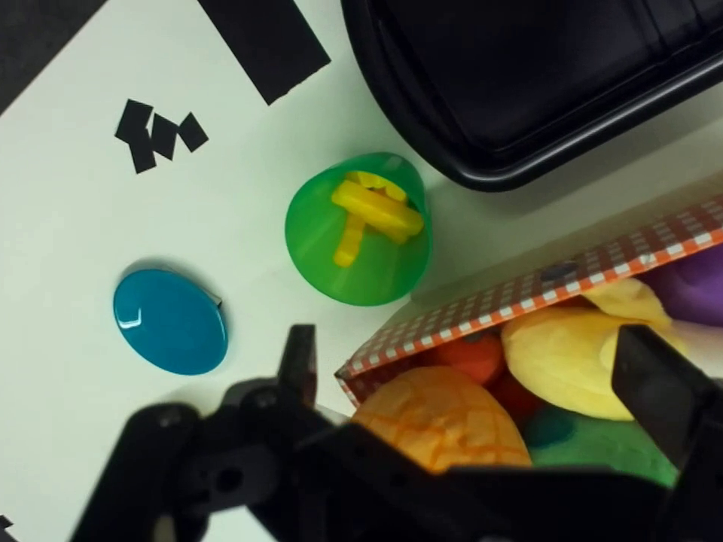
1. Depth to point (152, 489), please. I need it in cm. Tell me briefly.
Its depth is about 8.8 cm.
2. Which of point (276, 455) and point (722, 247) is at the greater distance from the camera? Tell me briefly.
Point (722, 247) lies farther out.
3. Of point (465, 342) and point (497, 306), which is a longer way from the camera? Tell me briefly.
Point (465, 342) is farther.
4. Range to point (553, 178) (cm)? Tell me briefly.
It's about 32.6 cm away.
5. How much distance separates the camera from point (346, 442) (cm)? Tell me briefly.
Its depth is about 9.4 cm.
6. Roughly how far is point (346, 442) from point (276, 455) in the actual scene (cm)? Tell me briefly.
~1.6 cm
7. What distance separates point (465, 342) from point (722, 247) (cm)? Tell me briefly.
Approximately 13.7 cm.
